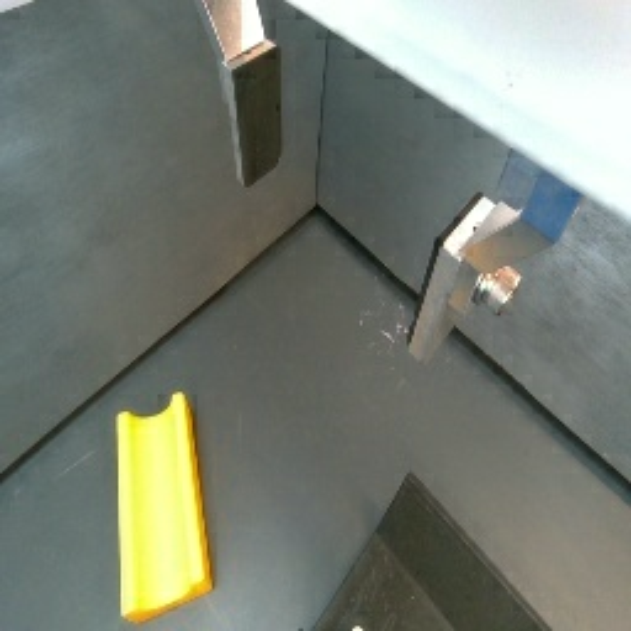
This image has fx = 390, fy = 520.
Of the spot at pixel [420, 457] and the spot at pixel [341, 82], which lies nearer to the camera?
The spot at pixel [420, 457], by the look of it.
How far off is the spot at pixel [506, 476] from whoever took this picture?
I'd say 28.6 cm.
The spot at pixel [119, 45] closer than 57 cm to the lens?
Yes.
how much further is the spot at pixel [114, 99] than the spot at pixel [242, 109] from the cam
Close to 16.9 cm.
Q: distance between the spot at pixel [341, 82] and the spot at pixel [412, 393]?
About 24.7 cm apart.
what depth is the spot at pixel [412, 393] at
Looks like 31.8 cm.
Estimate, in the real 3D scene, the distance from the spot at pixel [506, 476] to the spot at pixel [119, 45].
About 39.1 cm, straight-line.
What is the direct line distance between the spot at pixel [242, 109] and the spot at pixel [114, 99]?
Looks like 22.7 cm.
